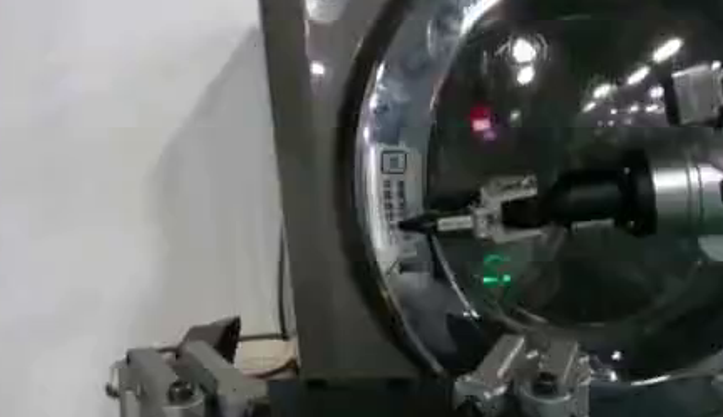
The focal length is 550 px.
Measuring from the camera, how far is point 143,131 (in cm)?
105.8

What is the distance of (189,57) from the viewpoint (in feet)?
3.541

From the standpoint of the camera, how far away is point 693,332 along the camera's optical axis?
62.8 cm

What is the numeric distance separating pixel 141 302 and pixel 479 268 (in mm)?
711

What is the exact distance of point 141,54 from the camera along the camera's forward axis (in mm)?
1065

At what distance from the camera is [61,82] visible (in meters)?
1.038

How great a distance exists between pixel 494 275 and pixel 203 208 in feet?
2.130

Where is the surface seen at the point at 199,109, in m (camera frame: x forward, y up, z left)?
(1.077, 0.196, 0.322)

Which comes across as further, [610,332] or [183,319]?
[183,319]

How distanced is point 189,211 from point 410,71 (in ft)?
2.115

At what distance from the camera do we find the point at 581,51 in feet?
2.034

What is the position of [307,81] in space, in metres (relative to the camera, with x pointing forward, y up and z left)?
(0.571, 0.132, 0.057)

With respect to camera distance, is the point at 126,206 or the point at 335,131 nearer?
the point at 335,131

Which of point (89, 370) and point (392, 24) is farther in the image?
point (89, 370)

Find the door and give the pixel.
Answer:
(591, 156)

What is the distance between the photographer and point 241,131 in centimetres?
108.9

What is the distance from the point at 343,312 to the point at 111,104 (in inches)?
29.03

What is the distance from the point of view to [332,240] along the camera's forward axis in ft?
1.891
